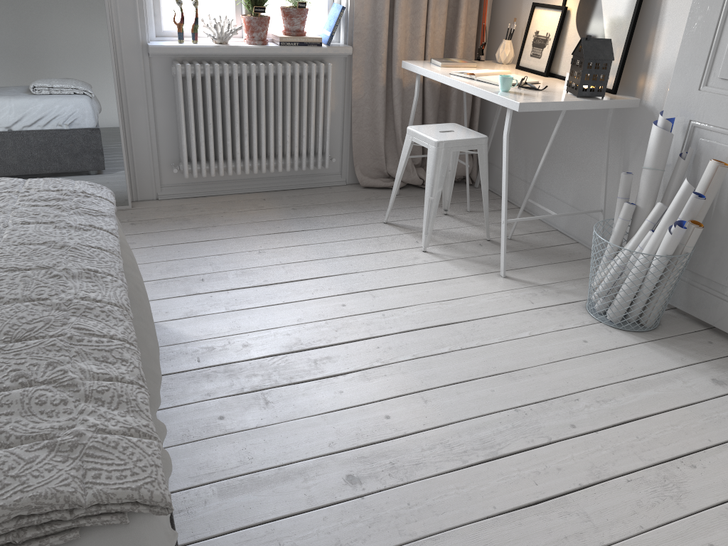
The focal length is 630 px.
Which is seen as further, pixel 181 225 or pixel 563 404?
pixel 181 225

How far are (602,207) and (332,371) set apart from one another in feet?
5.42

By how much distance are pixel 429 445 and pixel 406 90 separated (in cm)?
241

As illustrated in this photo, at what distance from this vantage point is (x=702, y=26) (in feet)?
7.65

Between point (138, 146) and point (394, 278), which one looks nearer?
point (394, 278)

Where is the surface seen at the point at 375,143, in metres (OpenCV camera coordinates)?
(0.07, -0.76, 3.77)

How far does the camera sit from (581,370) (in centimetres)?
223

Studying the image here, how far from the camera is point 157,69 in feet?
10.6

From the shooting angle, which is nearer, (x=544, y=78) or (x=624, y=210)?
(x=624, y=210)

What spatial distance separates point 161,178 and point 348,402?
206 cm

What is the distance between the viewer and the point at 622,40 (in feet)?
9.13

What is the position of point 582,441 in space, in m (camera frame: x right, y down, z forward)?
(0.66, 0.51, 1.89)

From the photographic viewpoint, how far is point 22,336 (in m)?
1.16

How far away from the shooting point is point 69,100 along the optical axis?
10.1ft

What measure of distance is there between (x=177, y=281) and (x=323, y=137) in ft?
4.64

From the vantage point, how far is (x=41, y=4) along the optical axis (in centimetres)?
288

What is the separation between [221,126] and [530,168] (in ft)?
5.70

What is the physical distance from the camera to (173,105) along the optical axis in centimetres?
335

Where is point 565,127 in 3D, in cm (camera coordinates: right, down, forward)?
(105, -75, 329)

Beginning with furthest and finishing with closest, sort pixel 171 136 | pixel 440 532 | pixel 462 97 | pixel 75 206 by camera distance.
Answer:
pixel 462 97, pixel 171 136, pixel 75 206, pixel 440 532

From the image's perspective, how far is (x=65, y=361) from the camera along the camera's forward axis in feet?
3.65

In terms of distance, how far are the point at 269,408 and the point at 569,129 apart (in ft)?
7.26

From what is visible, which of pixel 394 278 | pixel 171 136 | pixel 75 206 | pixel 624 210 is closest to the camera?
pixel 75 206
